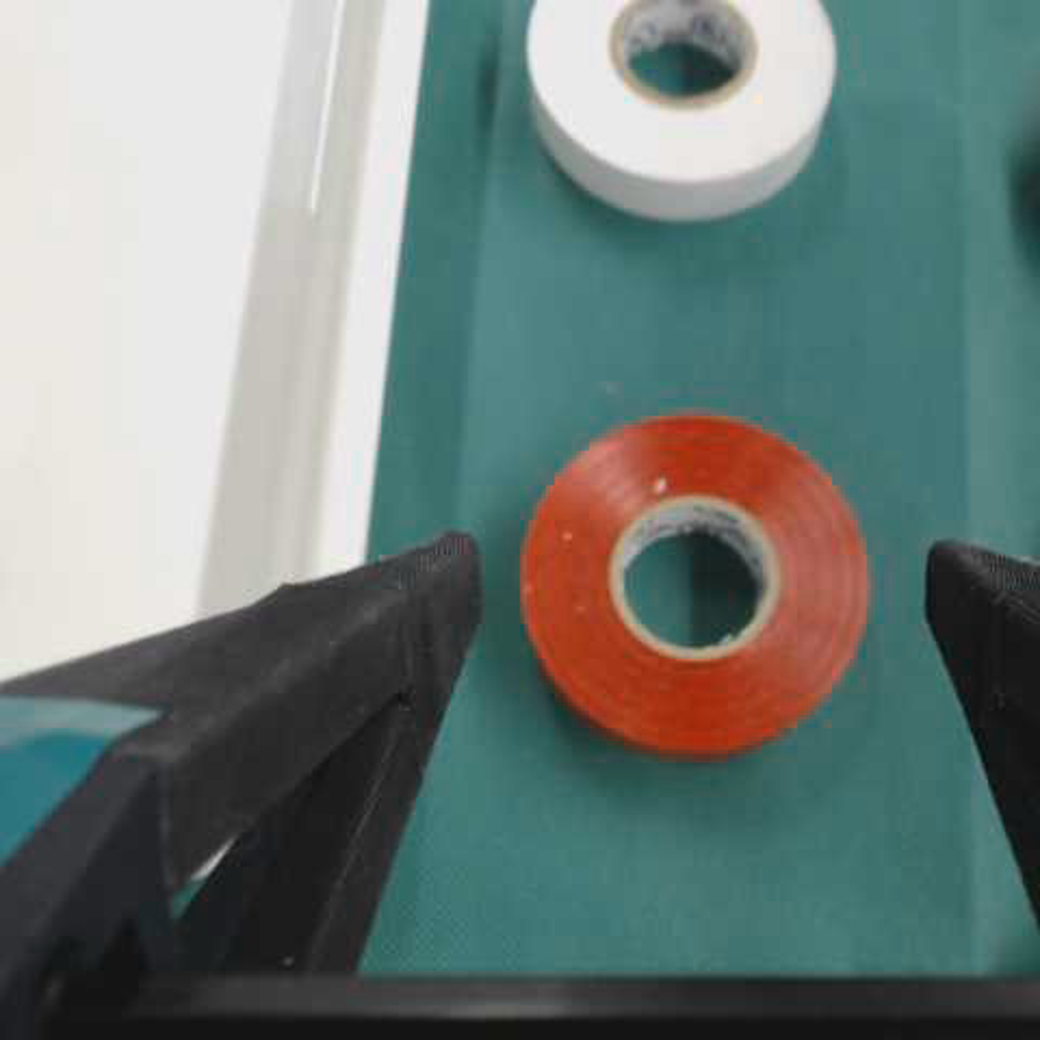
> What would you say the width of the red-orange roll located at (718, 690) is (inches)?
Approximately 2.9 inches
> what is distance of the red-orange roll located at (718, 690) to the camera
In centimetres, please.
Approximately 28.7 centimetres
